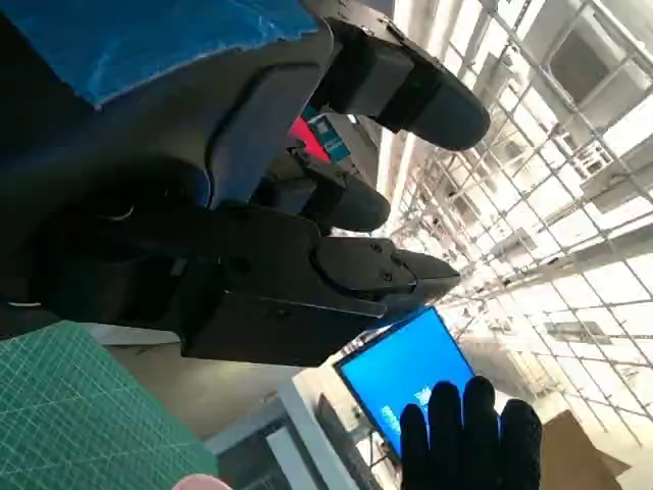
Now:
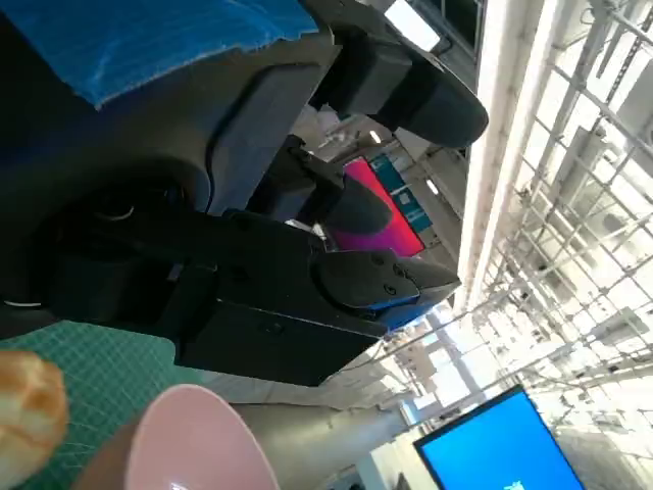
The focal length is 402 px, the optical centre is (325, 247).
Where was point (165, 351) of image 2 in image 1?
hidden
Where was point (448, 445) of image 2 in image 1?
[366, 363]
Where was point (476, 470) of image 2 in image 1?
[391, 381]
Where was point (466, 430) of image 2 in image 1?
[383, 347]
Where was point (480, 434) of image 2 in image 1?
[394, 350]
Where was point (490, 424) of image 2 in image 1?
[403, 339]
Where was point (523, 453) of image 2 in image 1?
[432, 362]
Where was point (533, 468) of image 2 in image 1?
[440, 374]
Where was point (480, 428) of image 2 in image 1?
[394, 344]
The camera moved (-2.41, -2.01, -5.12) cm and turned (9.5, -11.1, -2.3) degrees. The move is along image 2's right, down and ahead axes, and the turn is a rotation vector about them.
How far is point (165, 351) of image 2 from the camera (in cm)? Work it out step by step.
Same point in image 1: hidden, so can't triangulate
Depth ≈ 47.3 cm
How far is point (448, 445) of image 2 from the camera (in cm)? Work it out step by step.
Same point in image 1: (366, 363)
Lens distortion: small
Corrected for the turn = (366, 363) rotated by (-9.5, 11.1, 2.3) degrees = (446, 450)
Shift in y = 450 - 445 = 5 px, too small to triangulate
Depth ≈ 103.4 cm
